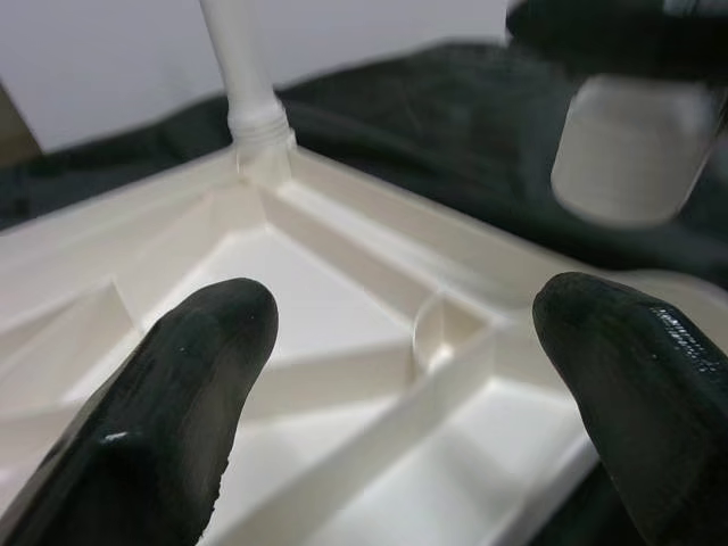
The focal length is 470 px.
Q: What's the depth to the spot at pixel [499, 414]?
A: Estimated at 7.4in.
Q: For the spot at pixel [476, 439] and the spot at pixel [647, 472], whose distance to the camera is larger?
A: It would be the spot at pixel [476, 439].
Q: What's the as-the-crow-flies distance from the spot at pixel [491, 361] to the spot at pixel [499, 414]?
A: The distance is about 0.9in.
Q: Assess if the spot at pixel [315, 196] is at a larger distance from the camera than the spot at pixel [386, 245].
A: Yes
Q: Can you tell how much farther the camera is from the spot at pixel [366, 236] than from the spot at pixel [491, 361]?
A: Around 4.4in, I think.
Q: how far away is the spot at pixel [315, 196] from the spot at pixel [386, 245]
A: The distance is about 3.9in.
